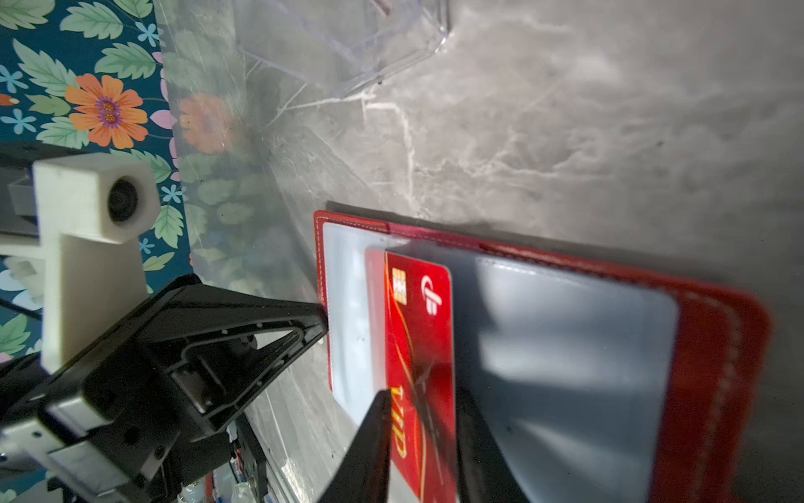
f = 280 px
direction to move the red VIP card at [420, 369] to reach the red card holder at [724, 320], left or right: right
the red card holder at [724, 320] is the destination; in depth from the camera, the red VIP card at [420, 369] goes closer
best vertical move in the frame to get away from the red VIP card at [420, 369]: down
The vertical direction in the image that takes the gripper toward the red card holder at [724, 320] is up.
